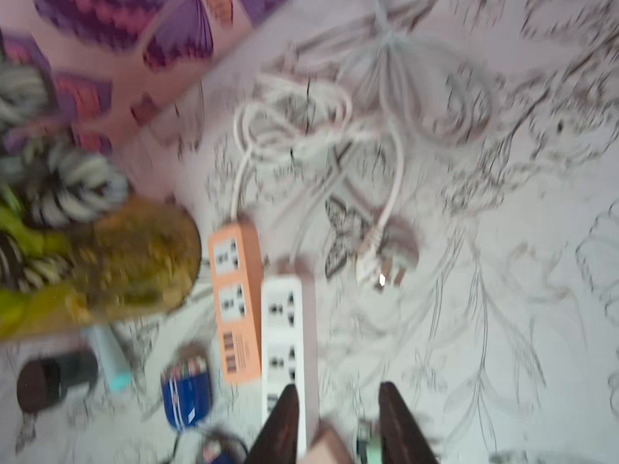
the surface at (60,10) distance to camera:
35.5 centimetres
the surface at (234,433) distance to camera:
34.1 centimetres
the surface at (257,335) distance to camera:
31.1 centimetres
